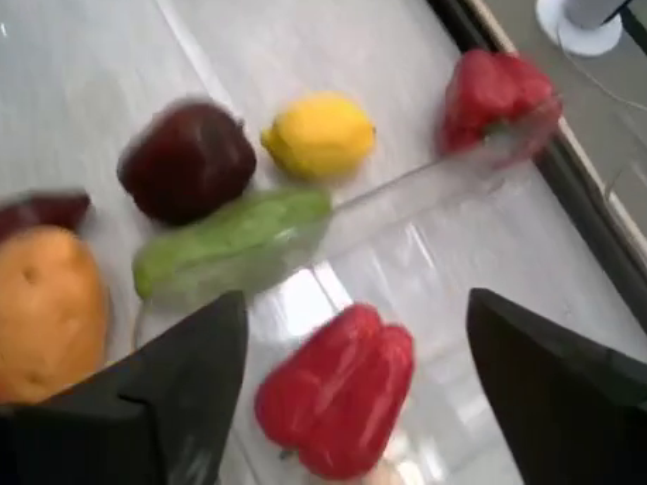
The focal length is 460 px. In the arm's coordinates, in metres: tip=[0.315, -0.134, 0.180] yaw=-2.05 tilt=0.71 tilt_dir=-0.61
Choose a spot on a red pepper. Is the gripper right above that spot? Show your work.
Red pepper: pixel (339, 387)
Spot straight below the gripper: (306, 357)
Offset right in the picture ≈ 0.015 m
Offset up in the picture ≈ -0.014 m
Picture right, in the arm's axes = (cos(yaw), sin(yaw)) = (cos(-2.05), sin(-2.05)) = (-0.461, -0.887)
Picture up, in the arm's axes = (-sin(yaw), cos(yaw)) = (0.887, -0.461)
Move = offset right · picture right + offset up · picture up = 0.015 · (-0.461, -0.887) + (-0.014) · (0.887, -0.461) = (-0.019, -0.007) m
New position = tip + move = (0.315, -0.134) + (-0.019, -0.007) = (0.296, -0.141) m
Distance to move = √((-0.019)² + (-0.007)²) = 0.02025 m
Lined up (within 0.02 m)? 0.02025 ≥ 0.02, so no
